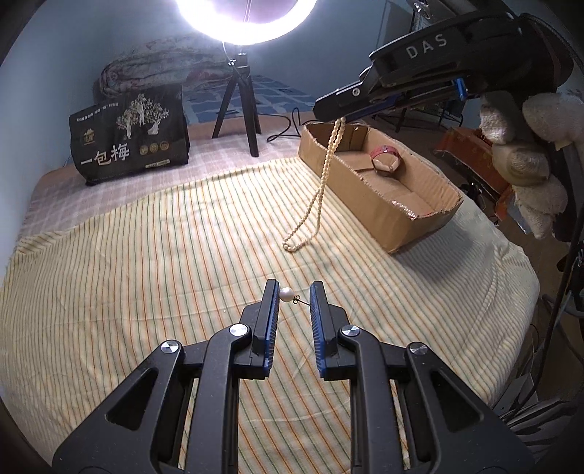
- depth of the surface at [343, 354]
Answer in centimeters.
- 7 centimeters or so.
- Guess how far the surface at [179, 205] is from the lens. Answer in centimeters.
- Around 28 centimeters.
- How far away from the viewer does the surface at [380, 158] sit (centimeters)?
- 41 centimeters, roughly.
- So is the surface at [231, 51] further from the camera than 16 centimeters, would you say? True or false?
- True
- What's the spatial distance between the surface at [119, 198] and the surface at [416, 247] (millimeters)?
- Approximately 453 millimeters.
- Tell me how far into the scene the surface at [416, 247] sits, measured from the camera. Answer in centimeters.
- It's roughly 28 centimeters from the lens.
